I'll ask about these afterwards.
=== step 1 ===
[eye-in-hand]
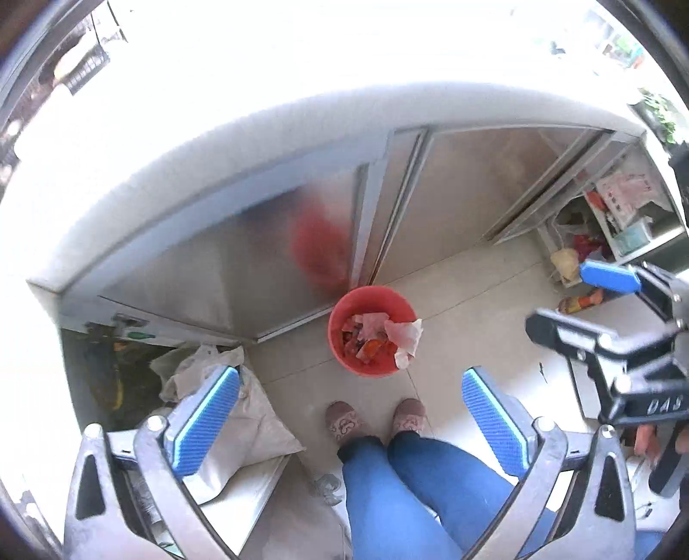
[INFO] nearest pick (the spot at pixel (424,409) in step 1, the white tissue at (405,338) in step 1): The white tissue at (405,338) in step 1
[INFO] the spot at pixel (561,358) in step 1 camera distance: 84.2 cm
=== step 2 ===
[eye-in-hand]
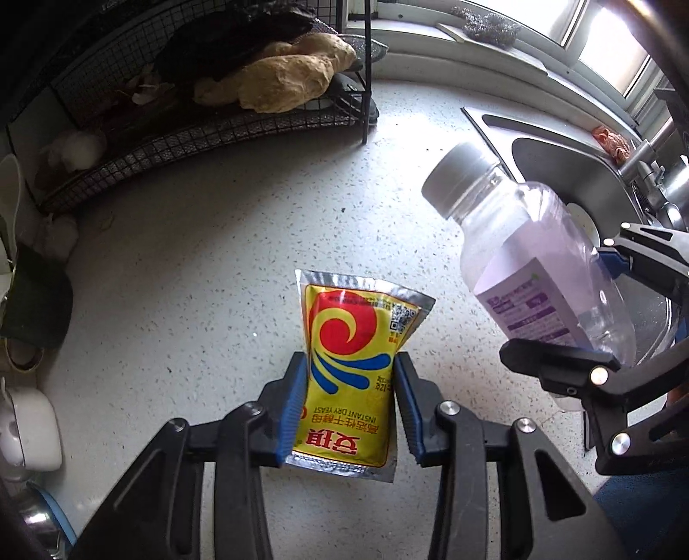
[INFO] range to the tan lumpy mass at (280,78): 12.3 cm
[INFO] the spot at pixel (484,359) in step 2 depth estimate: 15.9 cm
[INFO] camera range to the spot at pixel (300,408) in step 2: 9.7 cm
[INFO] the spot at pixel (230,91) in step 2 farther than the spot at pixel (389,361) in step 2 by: 3.6 cm
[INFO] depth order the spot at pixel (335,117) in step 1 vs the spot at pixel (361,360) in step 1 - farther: The spot at pixel (361,360) in step 1
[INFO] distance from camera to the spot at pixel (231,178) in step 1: 13.8 cm
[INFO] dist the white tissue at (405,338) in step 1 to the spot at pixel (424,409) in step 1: 33.4 cm
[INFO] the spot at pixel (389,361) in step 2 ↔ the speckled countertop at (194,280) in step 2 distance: 14.6 cm
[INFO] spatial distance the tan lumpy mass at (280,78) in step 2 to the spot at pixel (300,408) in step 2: 18.7 cm
